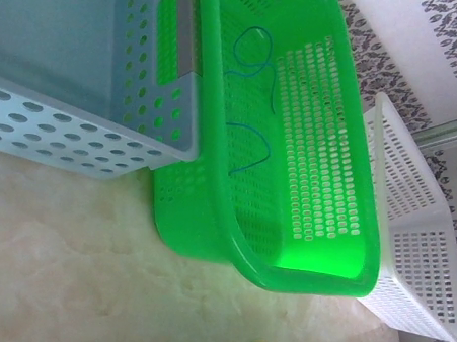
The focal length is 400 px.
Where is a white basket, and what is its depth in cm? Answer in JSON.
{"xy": [416, 297], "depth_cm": 43.9}
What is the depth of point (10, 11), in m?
0.258
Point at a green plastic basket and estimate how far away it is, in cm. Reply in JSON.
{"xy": [290, 219], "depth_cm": 45.3}
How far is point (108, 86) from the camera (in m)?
0.307
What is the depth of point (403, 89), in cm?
67.0
